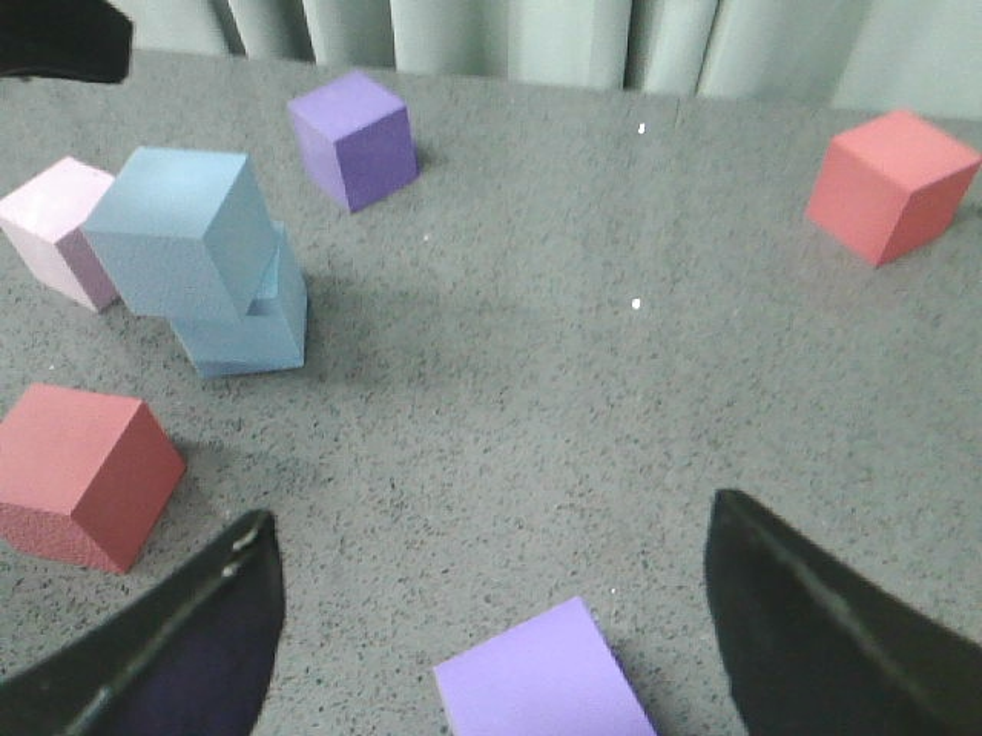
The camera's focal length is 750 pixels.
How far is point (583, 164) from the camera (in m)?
0.557
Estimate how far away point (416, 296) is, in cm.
47.8
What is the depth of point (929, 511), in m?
0.370
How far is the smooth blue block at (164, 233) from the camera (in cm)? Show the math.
Physical span ≈ 9.4 cm
Opposite edges: (83, 229), (276, 239)
Apparent span = √((276 - 83)² + (239 - 229)²) = 193 px
Depth = focal length × physical span / apparent span = 750 × 9.4 / 193 = 36.5 cm
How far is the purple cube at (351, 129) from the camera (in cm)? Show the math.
Physical span ≈ 8.3 cm
Opposite edges: (330, 84), (383, 196)
Apparent span = √((383 - 330)² + (196 - 84)²) = 124 px
Depth = focal length × physical span / apparent span = 750 × 8.3 / 124 = 50.2 cm
